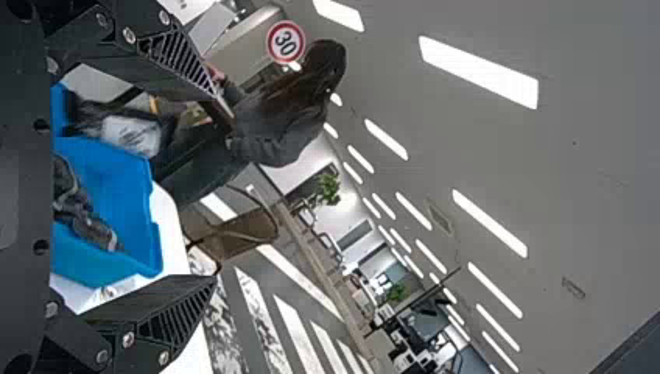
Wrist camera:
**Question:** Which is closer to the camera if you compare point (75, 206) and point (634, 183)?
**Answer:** Point (75, 206)

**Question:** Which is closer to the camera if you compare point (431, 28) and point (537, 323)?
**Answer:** Point (431, 28)

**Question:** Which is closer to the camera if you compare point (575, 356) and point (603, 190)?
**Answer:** Point (603, 190)

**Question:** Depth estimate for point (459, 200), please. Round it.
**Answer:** Approximately 482 cm

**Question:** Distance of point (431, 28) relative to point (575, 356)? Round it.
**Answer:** Approximately 513 cm

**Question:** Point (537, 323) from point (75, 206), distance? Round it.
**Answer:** Approximately 656 cm

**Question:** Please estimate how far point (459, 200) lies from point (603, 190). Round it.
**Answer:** Approximately 245 cm

